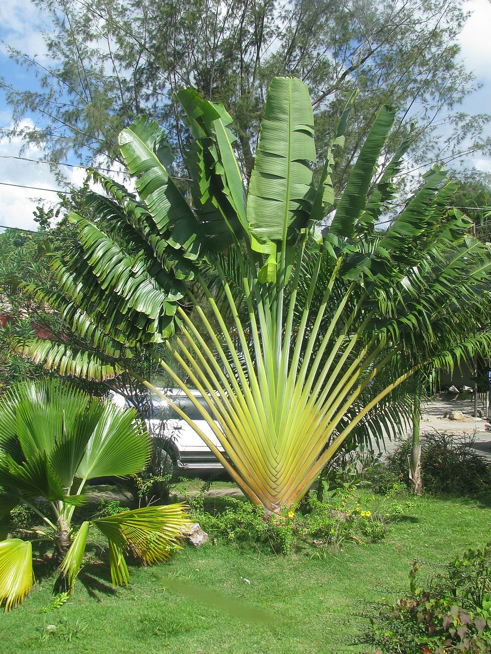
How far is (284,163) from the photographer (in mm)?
7867

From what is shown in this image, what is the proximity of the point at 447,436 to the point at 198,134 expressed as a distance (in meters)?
7.57

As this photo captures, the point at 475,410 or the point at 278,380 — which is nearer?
the point at 278,380

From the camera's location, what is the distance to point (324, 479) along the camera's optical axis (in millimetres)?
8890

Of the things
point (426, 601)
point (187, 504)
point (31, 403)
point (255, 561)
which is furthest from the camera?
point (187, 504)

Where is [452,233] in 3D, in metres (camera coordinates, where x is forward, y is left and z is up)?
(8.57, -2.94, 1.33)

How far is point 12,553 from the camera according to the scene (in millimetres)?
5629

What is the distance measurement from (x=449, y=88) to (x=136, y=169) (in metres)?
10.3

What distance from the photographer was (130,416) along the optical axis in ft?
22.0

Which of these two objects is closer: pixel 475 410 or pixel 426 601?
pixel 426 601

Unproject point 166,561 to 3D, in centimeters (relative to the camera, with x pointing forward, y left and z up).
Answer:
(705, 92, -275)

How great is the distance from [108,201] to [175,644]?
5.79 metres

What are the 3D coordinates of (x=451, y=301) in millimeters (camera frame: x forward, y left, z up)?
(8174, -2800, 350)

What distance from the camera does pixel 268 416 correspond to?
761 cm

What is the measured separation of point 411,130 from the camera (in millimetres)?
8462

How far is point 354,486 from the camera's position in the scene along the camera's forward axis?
27.9 feet

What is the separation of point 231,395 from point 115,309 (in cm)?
191

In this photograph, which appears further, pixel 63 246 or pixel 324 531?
pixel 63 246

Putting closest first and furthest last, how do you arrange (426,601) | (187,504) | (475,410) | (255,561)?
(426,601) → (255,561) → (187,504) → (475,410)

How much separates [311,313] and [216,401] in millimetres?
2160

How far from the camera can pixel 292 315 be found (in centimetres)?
805

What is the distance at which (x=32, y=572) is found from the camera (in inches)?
236

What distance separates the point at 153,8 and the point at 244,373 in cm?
1068
